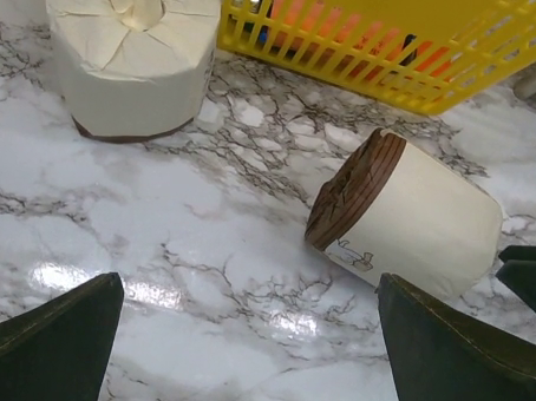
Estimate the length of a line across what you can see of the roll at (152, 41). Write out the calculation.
Real size ≈ 10.4 cm
Edges: (52, 41), (215, 41)
Size in pixels = 215 − 52 = 163 px
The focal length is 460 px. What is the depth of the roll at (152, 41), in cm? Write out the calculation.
Distance = focal length × real size ÷ size in pixels = 460 × 10.4 ÷ 163 = 29.3 cm
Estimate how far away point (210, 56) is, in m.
0.33
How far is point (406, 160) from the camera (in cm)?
32.0
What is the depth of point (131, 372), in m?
0.34
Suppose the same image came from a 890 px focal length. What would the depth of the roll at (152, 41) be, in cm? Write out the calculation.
Distance = focal length × real size ÷ size in pixels = 890 × 10.4 ÷ 163 = 56.8 cm
